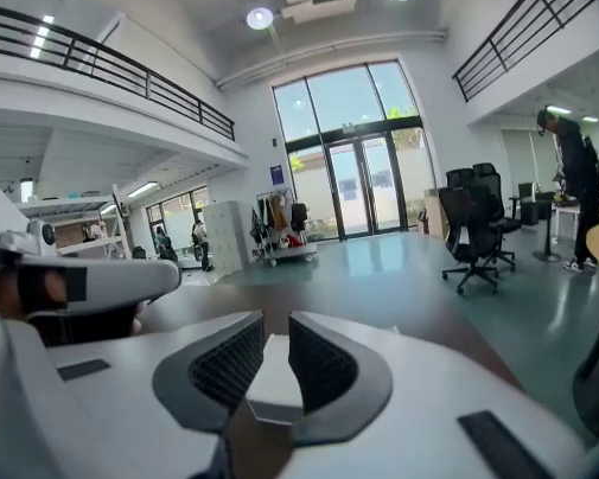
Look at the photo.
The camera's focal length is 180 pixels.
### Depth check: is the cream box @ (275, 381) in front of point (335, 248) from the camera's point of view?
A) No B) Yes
B

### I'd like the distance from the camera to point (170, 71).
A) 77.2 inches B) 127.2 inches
A

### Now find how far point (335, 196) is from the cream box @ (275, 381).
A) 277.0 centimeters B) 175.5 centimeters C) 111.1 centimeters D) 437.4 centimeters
D

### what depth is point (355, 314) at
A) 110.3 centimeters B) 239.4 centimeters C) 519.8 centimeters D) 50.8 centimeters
D

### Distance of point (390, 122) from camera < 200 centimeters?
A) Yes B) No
B

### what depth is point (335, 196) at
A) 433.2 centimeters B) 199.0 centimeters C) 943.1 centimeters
A

